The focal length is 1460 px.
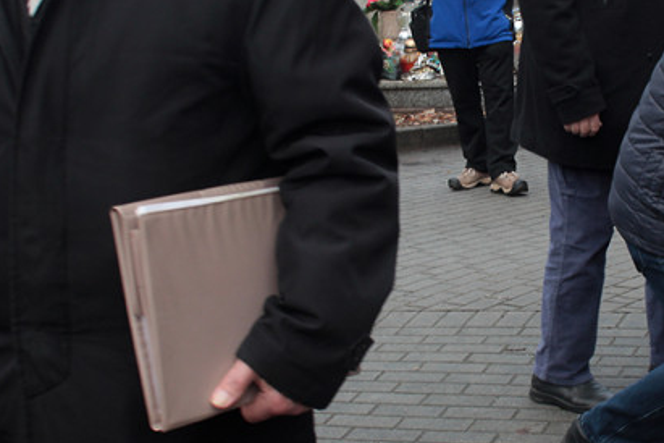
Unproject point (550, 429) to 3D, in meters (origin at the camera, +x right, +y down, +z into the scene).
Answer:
(0.73, 0.69, 4.82)

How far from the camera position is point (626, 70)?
4760 millimetres

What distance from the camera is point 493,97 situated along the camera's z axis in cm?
892

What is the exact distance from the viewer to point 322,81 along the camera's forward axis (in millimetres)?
2081

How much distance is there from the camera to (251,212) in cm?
212

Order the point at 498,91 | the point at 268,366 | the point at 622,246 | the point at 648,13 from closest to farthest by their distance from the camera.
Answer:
the point at 268,366, the point at 648,13, the point at 622,246, the point at 498,91

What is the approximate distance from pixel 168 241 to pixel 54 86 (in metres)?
0.29

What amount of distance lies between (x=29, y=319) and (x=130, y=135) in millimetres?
312

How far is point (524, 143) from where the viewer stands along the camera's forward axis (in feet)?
16.2

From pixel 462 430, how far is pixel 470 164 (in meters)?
4.71

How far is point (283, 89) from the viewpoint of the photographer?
208cm

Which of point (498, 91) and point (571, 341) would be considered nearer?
point (571, 341)

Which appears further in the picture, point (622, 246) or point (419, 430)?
point (622, 246)

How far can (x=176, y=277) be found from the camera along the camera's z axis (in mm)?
2060

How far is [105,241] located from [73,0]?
0.34 m

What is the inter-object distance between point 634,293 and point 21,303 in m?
4.66

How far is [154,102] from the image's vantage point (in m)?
2.11

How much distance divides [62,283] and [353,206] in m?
0.43

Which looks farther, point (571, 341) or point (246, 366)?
point (571, 341)

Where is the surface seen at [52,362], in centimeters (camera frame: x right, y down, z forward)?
(-40, 20, 217)

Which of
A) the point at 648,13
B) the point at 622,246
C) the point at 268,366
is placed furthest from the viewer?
the point at 622,246

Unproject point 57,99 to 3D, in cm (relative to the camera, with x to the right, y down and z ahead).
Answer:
(-39, -17, 212)

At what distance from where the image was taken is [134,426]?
215 centimetres
